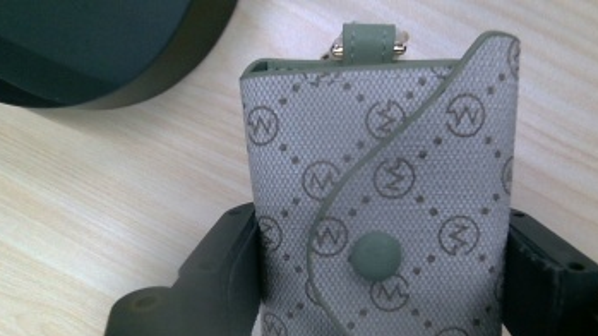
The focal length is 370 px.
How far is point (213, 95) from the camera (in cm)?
16.1
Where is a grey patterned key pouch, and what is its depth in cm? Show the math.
Location: (381, 132)
Edges: (257, 217), (508, 217)
Apparent span = 508 - 257 = 251 px
Physical span: about 5.3 cm
Depth = focal length * physical span / apparent span = 370 * 5.3 / 251 = 7.8 cm
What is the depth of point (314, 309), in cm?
8.2
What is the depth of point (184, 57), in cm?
14.5
